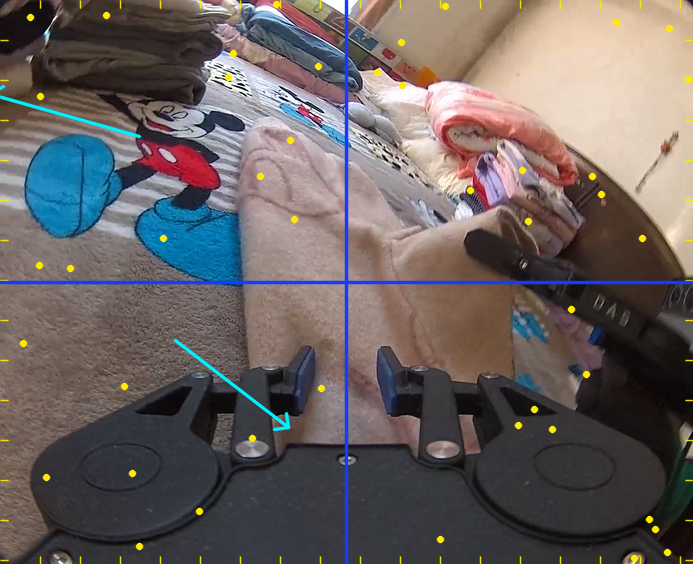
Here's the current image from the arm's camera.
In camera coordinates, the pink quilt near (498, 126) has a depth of 0.922 meters.
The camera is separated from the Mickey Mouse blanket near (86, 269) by 0.127 meters.
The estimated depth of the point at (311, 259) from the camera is 0.216 meters.
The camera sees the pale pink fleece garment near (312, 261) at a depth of 0.216 meters.
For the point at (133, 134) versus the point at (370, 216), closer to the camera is the point at (133, 134).
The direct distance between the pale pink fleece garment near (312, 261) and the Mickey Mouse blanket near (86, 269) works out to 0.143 meters.
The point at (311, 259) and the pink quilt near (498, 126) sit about 1.020 meters from each other.
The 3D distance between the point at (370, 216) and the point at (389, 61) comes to 1.662 meters.
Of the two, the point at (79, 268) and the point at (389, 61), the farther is the point at (389, 61).
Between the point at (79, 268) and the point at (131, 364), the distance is 0.061 meters.
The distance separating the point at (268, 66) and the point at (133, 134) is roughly 0.965 meters.
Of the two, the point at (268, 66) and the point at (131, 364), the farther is the point at (268, 66).
